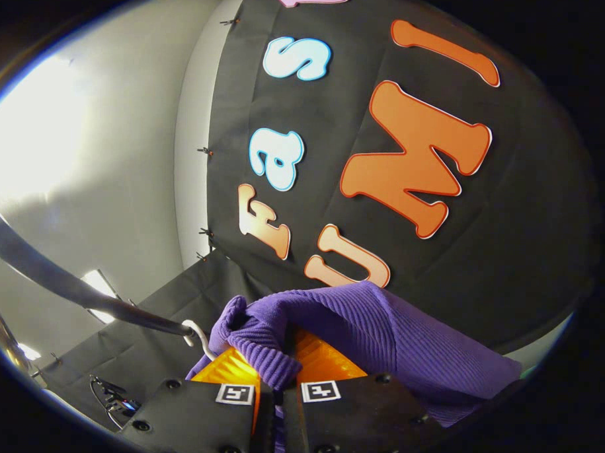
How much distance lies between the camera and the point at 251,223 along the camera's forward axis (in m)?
0.941

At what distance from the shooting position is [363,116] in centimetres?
49.3

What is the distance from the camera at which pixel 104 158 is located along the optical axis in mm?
886

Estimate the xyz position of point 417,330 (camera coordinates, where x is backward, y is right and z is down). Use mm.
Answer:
(-124, 89, 85)

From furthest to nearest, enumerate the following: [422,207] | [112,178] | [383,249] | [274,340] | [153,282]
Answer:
[153,282]
[112,178]
[383,249]
[422,207]
[274,340]

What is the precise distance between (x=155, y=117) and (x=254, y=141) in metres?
1.052

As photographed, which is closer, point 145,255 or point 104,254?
point 104,254

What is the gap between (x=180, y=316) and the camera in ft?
2.773

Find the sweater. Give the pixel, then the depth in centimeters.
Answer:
[384, 334], 12.3 centimeters

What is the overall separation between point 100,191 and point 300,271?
1494 mm

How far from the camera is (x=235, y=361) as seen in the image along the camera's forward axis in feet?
0.261

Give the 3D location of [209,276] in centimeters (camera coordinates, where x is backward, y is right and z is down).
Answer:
(-110.0, -52.8, 32.6)

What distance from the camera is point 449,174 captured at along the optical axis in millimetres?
437

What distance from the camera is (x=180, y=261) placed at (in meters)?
2.056

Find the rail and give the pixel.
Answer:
(40,271)

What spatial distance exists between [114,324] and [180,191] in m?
1.291

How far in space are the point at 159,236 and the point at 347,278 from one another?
1.765 metres

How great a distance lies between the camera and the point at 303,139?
0.630 metres

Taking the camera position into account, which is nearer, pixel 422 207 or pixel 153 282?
pixel 422 207
